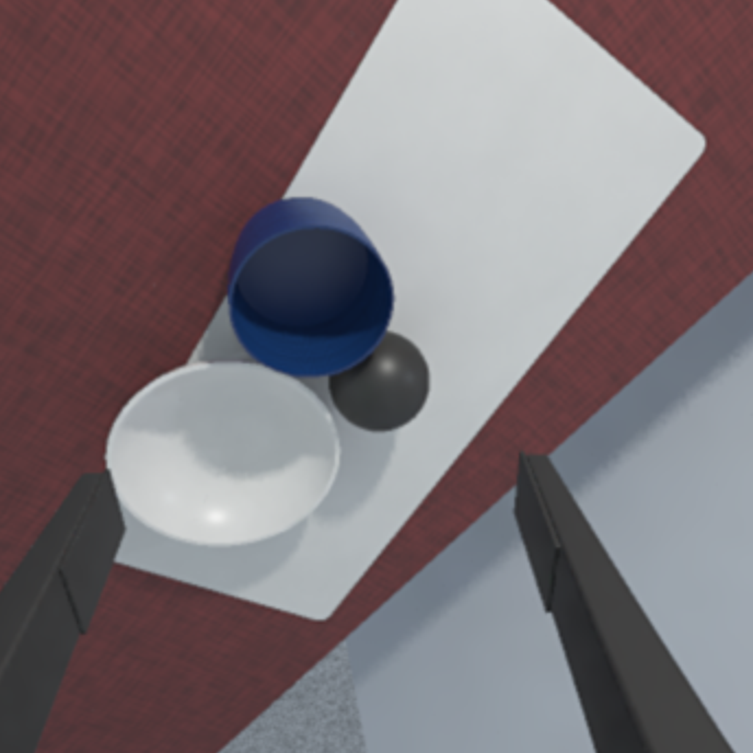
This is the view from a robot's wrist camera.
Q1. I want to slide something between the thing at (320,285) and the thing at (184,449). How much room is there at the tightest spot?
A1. 0.4 inches

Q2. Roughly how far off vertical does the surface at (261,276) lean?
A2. 90°

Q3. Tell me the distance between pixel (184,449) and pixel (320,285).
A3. 6.1 inches

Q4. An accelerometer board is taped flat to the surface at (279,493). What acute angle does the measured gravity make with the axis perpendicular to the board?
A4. 49°

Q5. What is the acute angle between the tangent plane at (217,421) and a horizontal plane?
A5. 0°

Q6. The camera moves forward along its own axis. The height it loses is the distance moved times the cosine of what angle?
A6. 33°

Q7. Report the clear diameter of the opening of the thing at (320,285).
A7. 3.5 inches

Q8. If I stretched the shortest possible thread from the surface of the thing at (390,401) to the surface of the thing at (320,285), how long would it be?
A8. 0.2 inches

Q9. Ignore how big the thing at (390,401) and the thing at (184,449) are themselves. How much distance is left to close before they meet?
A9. 0.2 inches

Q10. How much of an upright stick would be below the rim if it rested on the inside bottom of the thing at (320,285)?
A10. 2.3 inches

